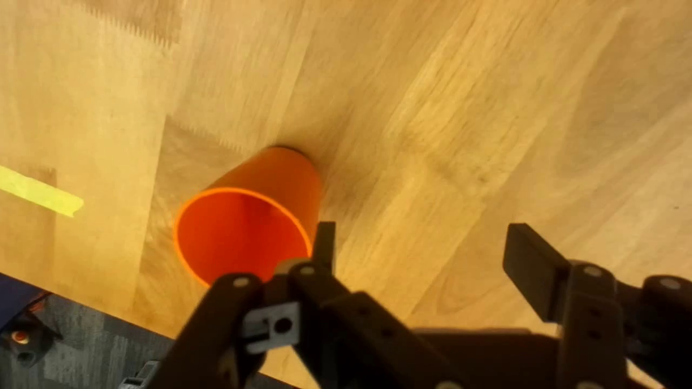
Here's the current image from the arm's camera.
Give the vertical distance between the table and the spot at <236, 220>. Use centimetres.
3.5 cm
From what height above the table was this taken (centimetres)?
25.1 cm
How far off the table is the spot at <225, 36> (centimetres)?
0.0 cm
